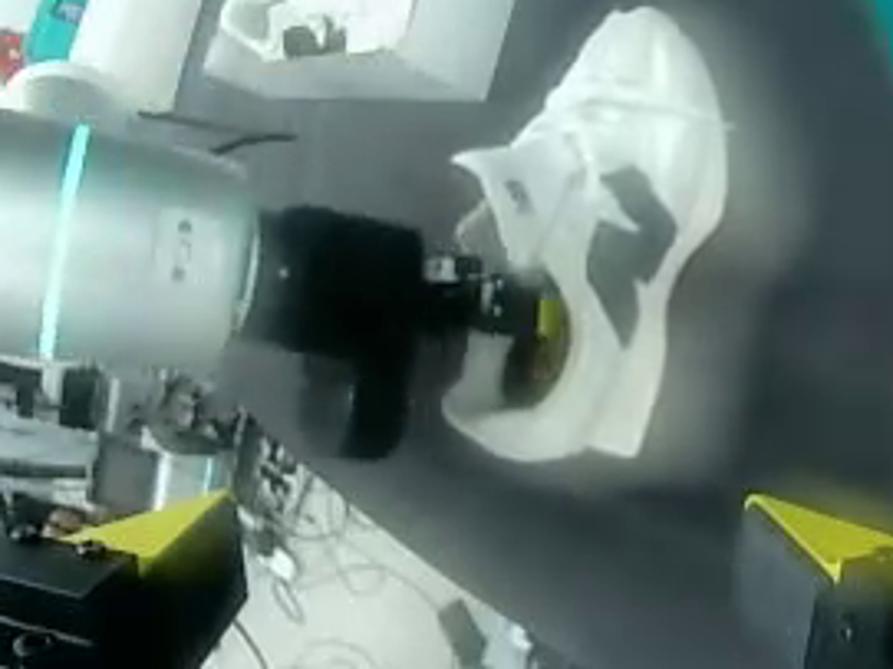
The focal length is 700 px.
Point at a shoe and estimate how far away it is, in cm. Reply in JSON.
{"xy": [604, 196], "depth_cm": 38.6}
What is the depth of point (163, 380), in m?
2.314
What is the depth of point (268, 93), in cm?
78.1
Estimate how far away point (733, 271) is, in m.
0.397
